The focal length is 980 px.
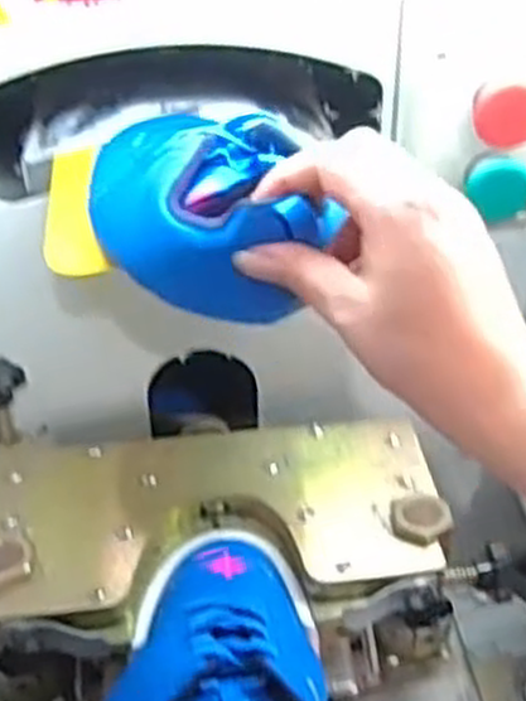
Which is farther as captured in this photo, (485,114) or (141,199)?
(485,114)

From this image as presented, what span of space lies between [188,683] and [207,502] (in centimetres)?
16.3

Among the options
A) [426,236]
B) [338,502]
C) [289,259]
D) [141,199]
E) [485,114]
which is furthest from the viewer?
[338,502]

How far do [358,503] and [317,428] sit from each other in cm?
7.5

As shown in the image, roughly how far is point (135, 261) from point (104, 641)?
227 mm

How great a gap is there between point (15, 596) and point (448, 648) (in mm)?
282

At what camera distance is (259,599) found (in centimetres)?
55.9

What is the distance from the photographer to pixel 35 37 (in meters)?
0.548

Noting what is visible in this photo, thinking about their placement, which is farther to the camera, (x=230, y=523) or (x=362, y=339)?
(x=230, y=523)

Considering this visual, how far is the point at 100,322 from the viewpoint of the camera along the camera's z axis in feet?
2.191

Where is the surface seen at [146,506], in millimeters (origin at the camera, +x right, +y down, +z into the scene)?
(-73, 98, 619)

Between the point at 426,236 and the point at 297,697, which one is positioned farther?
the point at 297,697

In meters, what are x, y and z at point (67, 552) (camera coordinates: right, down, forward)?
(-0.116, 0.121, 0.586)

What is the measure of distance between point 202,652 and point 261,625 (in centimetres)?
4.7

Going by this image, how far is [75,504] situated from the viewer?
614 mm

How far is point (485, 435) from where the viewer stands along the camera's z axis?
0.357m

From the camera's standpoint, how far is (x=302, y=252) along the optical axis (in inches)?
15.86

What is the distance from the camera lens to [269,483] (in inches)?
24.82

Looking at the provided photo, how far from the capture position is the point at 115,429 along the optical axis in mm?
710

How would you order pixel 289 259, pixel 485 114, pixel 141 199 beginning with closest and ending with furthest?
pixel 289 259
pixel 141 199
pixel 485 114

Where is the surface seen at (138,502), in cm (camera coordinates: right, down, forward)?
(-7.9, 9.6, 62.1)

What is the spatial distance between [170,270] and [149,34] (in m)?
0.179

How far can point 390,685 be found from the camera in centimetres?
61.7
